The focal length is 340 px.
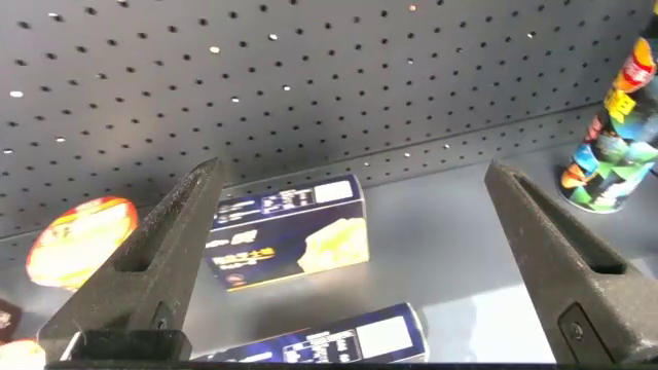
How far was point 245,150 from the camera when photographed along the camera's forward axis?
1.342 feet

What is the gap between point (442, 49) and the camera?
13.44 inches

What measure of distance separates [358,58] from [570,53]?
227 mm

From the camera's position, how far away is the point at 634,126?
29.0 cm

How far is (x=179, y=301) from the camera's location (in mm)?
85

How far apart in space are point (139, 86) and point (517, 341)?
0.432m

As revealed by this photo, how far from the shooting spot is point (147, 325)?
0.069 metres

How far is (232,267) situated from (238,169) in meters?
0.133

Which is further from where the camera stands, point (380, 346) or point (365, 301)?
point (365, 301)

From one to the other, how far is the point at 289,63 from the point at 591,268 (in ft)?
1.039

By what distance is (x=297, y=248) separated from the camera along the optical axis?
0.336m

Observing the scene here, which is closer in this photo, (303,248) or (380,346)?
(380,346)

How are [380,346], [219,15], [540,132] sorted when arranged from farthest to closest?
[540,132] > [219,15] > [380,346]

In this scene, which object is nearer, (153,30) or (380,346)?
(380,346)

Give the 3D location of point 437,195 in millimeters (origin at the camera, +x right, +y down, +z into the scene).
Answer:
(136, 7, 422)

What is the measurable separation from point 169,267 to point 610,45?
46.4 cm

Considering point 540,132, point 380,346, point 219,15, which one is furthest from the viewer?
point 540,132

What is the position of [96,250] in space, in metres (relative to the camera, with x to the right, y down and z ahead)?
(-0.211, 0.055, 0.302)

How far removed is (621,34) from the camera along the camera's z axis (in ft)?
1.124

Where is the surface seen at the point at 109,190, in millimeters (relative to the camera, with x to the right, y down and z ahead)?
(-278, 1, 423)

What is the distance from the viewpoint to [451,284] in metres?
0.340

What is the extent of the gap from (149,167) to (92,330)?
39.0cm

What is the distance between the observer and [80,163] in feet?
1.274
